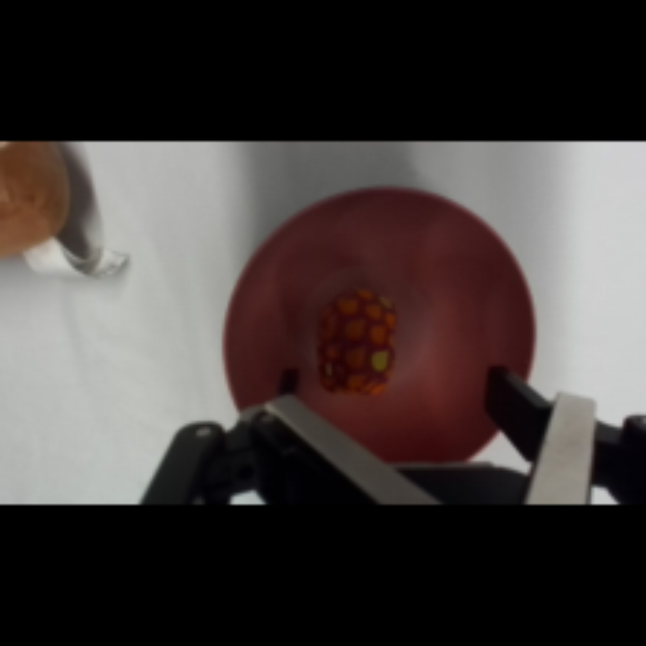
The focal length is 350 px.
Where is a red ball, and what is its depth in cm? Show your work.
Pixel: (359, 344)
Endpoints: (357, 289), (357, 393)
Apparent size = 393 − 289 = 104 px
Actual size ≈ 6.0 cm
Depth = focal length × actual size / apparent size = 350 × 6.0 / 104 = 20.2 cm
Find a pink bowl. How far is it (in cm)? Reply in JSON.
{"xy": [448, 275], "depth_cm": 22.3}
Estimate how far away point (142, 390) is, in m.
0.246
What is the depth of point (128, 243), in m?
0.228
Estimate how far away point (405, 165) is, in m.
0.228
